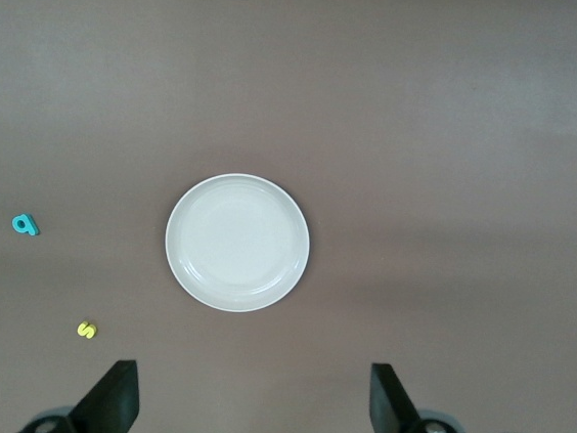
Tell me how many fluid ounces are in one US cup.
One US cup contains 8 US fluid ounces.

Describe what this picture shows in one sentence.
A round white plate sits on a plain grey-brown surface with a small blue letter and a small yellow letter to its left, and two dark gripper fingers show at the bottom edge.

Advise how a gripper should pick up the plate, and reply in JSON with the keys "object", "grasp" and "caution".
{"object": "plate", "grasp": "pinch the rim with one finger above and one below, or on either side of the edge", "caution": "use gentle force and keep it level, as it may be breakable"}

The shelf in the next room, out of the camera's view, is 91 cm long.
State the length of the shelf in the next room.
91 cm

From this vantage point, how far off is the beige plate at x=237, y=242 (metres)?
0.568 m

